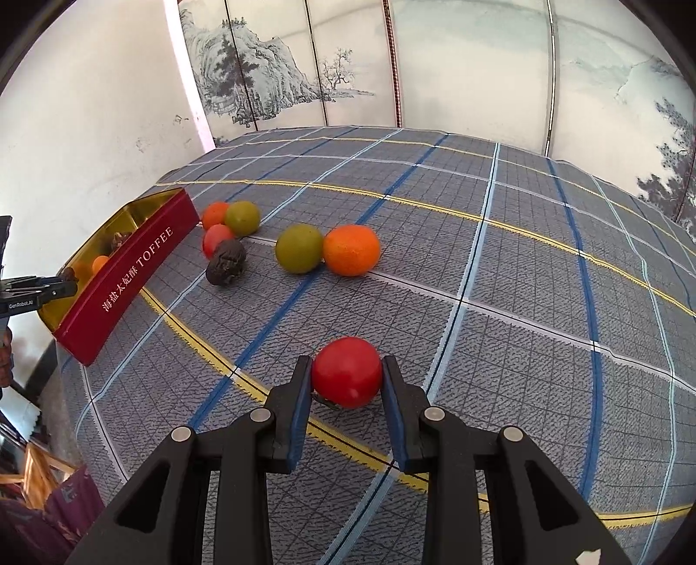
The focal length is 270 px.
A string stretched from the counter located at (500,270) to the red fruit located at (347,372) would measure 15 cm.
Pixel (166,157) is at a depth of 134 cm.
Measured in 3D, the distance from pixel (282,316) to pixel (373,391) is 9 cm.
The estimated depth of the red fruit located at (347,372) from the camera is 10 cm.
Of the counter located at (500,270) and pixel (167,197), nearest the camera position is the counter located at (500,270).
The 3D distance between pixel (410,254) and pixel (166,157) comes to 194 cm.
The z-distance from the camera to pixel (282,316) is 17 cm.
